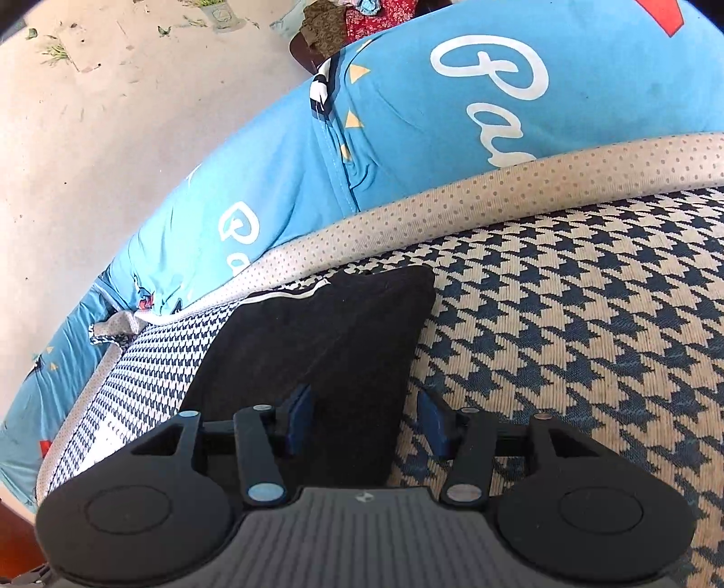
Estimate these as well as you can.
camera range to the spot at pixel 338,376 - 17.8 cm
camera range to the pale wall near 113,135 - 70.1 cm
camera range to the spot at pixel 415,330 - 18.9 cm
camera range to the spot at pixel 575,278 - 16.2 cm
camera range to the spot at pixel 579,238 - 17.8 cm
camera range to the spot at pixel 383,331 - 19.1 cm
